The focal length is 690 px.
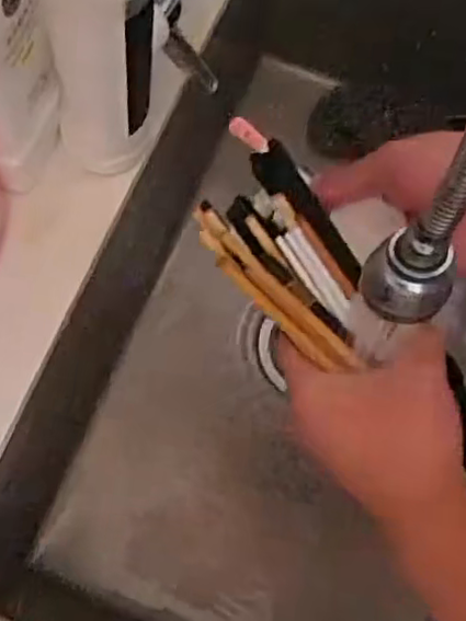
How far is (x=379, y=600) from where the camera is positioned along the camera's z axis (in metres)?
0.595

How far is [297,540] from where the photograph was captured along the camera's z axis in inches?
24.75

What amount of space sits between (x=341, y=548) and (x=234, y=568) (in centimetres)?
9.6

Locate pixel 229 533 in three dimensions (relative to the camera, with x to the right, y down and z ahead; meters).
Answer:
(-0.007, 0.201, 0.624)

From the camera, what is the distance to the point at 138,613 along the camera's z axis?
562 mm

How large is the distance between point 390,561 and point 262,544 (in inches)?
4.24

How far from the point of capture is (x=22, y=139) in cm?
40.8

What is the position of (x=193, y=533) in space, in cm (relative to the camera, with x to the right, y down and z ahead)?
(-3.9, 20.1, 62.0)

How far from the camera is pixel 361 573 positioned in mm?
611

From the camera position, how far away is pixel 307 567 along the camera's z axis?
2.013ft

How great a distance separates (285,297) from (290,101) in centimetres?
46.1

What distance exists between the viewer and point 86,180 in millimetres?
456

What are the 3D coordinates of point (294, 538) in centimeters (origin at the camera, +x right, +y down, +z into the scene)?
(5.0, 20.3, 62.9)

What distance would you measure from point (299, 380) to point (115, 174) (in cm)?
18.1

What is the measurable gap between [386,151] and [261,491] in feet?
1.130

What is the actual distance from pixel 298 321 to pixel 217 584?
29.6cm

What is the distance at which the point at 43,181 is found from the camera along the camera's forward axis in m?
0.452

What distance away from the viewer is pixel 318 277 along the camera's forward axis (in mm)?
395
